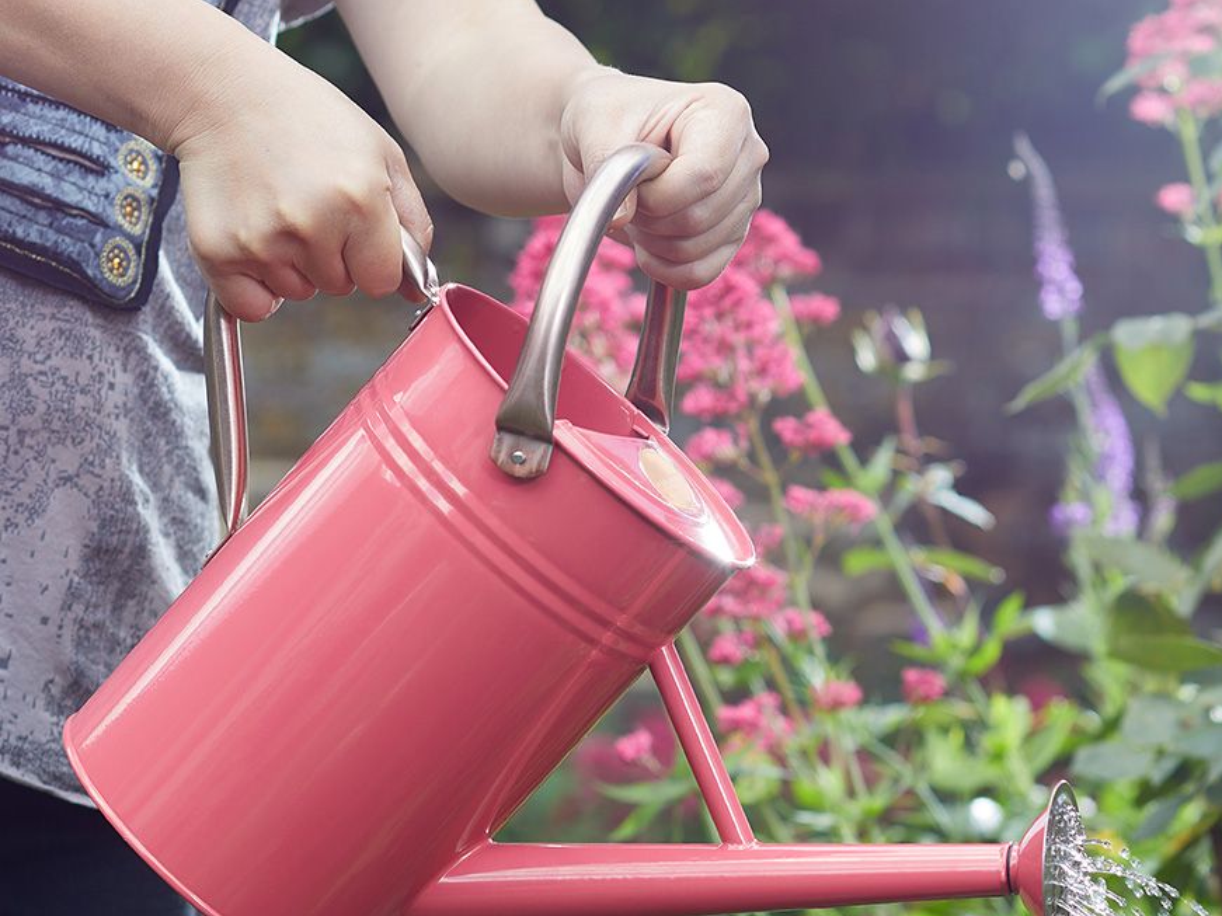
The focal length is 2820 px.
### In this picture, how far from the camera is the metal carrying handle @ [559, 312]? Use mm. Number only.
1106

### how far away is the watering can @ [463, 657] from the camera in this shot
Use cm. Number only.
117.2

